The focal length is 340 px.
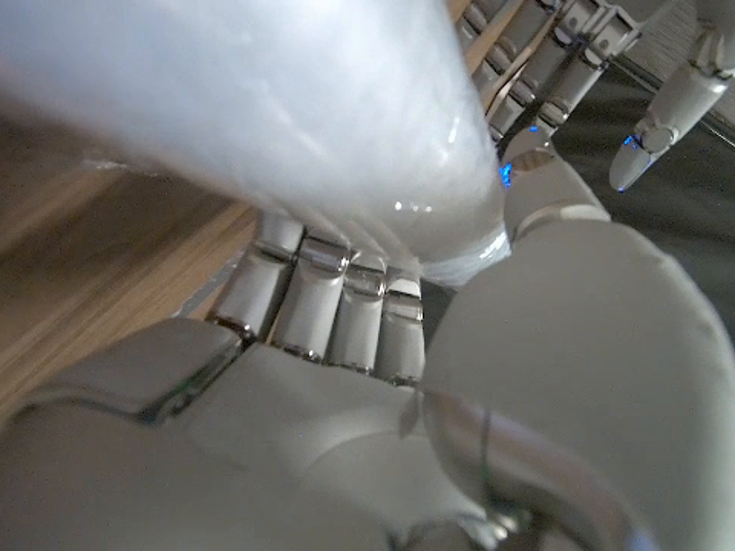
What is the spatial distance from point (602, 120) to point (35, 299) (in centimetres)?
88.4

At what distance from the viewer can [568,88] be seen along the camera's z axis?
0.694ft

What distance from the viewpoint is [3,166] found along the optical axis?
0.106m

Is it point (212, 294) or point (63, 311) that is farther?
point (212, 294)

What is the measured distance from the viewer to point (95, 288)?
16.1 cm

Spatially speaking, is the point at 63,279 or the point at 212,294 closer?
the point at 63,279

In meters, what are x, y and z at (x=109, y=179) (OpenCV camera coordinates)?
(-0.096, -0.033, 0.133)

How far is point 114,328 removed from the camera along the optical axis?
189mm

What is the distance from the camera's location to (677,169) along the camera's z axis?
650mm

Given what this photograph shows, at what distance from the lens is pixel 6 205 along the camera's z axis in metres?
0.113

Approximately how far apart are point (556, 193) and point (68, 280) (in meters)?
0.185

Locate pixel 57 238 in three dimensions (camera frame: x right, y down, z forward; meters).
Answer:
(-0.115, -0.013, 0.132)

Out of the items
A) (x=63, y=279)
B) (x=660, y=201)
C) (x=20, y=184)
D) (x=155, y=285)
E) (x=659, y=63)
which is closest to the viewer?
(x=20, y=184)

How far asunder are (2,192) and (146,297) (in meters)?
0.092

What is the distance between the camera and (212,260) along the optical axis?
22.0 centimetres

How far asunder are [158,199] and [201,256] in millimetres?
57

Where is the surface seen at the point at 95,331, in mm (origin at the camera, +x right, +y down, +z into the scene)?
(-138, 27, 179)

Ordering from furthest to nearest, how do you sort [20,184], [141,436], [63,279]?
[63,279] > [20,184] > [141,436]

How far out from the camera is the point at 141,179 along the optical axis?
143 mm

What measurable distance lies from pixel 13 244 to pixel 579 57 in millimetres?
283

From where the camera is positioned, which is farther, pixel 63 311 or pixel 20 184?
pixel 63 311

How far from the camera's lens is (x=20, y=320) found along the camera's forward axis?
0.468 feet
